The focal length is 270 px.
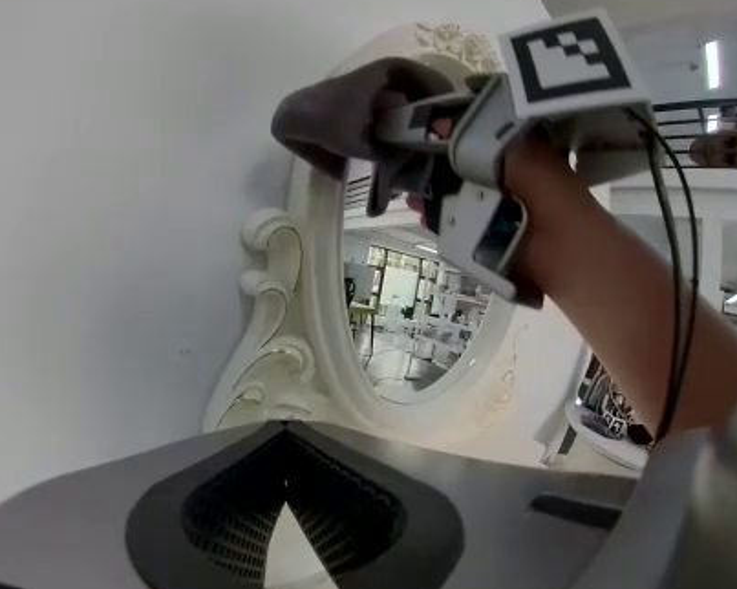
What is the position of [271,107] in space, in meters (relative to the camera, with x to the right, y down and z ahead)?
(-0.097, -0.213, 0.261)

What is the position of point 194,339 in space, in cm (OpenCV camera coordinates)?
(-18.1, 5.0, 25.1)

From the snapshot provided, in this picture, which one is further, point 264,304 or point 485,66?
point 485,66

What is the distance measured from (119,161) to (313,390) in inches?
12.83

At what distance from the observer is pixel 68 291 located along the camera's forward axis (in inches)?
6.38

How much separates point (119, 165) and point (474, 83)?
29.9 centimetres

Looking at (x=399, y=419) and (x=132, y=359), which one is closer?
(x=132, y=359)

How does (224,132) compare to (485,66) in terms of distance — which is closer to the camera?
(224,132)

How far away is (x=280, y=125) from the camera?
18.5 cm

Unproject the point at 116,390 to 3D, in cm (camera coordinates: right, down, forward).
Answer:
(-25.6, 10.7, 20.2)

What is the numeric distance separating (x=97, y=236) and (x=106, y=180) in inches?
2.25

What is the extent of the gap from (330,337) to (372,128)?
207 mm

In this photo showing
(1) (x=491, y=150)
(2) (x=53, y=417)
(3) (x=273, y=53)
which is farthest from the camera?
(3) (x=273, y=53)

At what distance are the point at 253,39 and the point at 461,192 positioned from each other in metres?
0.30

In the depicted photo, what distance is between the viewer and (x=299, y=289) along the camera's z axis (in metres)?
0.27

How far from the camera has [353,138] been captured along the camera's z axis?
0.20 metres

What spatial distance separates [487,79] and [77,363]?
1.331ft

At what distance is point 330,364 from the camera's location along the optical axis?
11.99 inches

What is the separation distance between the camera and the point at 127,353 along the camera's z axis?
20.7 cm

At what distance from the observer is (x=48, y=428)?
15.1 cm

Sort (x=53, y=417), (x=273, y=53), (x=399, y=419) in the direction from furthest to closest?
(x=399, y=419) → (x=273, y=53) → (x=53, y=417)

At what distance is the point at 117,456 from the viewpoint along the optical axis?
0.672ft

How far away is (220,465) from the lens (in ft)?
0.21
